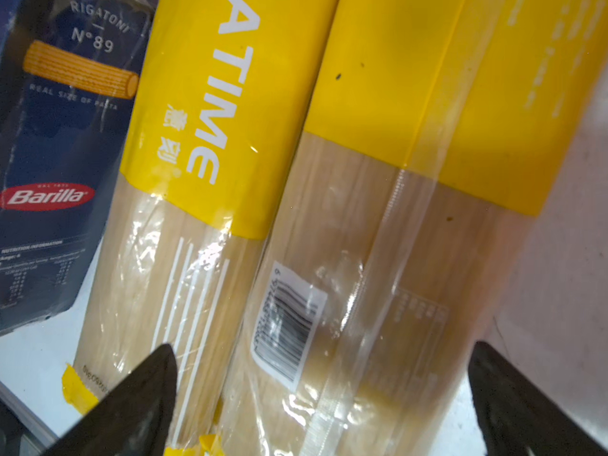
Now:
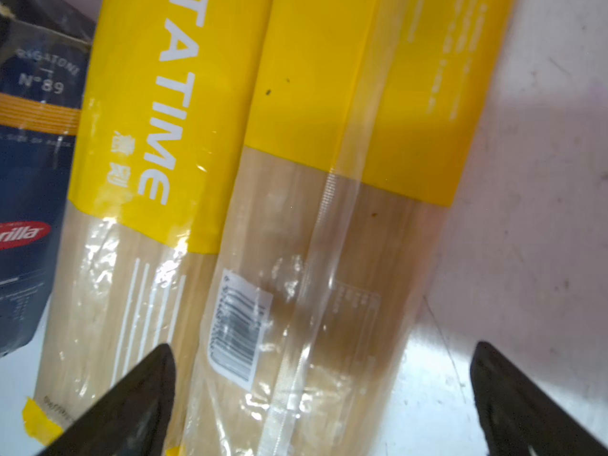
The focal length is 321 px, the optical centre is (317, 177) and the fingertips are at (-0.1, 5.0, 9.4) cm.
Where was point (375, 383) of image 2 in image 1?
[434, 402]
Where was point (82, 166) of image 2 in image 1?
[135, 139]
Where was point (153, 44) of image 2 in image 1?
[213, 15]
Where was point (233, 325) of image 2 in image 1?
[281, 321]
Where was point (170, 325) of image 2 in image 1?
[210, 309]
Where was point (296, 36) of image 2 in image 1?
[374, 14]
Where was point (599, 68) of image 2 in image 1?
out of view
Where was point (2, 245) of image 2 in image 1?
[49, 206]
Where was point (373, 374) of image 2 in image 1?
[432, 393]
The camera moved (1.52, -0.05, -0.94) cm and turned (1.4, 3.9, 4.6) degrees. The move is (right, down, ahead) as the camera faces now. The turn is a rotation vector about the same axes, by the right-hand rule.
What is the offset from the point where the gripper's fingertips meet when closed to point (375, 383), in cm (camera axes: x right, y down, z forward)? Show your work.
Match in image 1: (434, 402)
Lens distortion: small
Without the rotation = (434, 402) rotated by (-1.4, -3.9, -4.6) degrees = (429, 399)
Parallax in x = 429 - 375 = 54 px
Pixels from centre = 429 - 317 = 112 px
Depth = (focal length · move right - pixels from centre · move ahead) / parallax = (321 · 1.52 - 112 · (-0.94)) / 54 = (487.92 - (-105.28)) / 54 = 593.2 / 54 = 11.0 cm
Right of the camera ≈ 2.0 cm
Down from the camera ≈ 6.6 cm
Offset = (right, down, depth) - fingertips = (2.0, 6.6, 11.0) - (-0.1, 5.0, 9.4) = (2.1, 1.6, 1.6) cm
Would closing now pinch that exact spot? no
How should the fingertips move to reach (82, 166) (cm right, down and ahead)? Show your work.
Match in image 1: (135, 139)
Lens distortion: small
Without the rotation = (135, 139) rotated by (-1.4, -3.9, -4.6) degrees = (103, 162)
Parallax in x = 103 - 82 = 21 px
Pixels from centre = 103 - 317 = -214 px
Depth = (focal length · move right - pixels from centre · move ahead) / parallax = (321 · 1.52 - (-214) · (-0.94)) / 21 = (487.92 - 201.16) / 21 = 286.76 / 21 = 13.7 cm
Right of the camera = (x - centre x) · depth / focal length = (82 - 317) · 13.7 / 321 = -10.0 cm
Down from the camera = (y - centre y) · depth / focal length = (166 - 177) · 13.7 / 321 = -0.5 cm
Offset = (right, down, depth) - fingertips = (-10.0, -0.5, 13.7) - (-0.1, 5.0, 9.4) = (-9.9, -5.5, 4.3) cm
Would closing now pinch that exact spot? no
